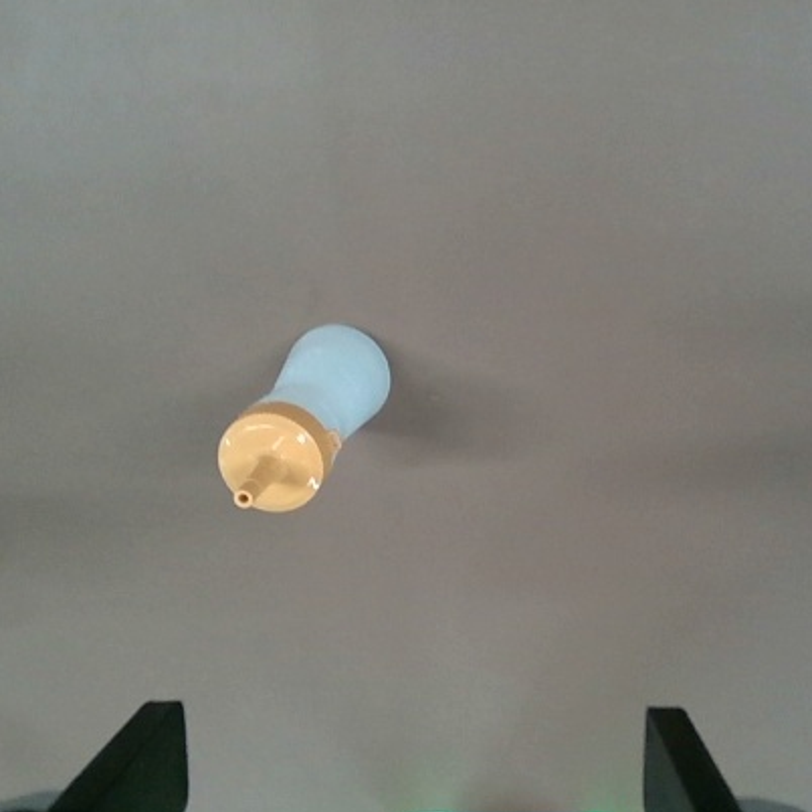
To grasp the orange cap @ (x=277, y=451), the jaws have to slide left.
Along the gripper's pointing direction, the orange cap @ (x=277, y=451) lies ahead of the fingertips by 21.9 centimeters.
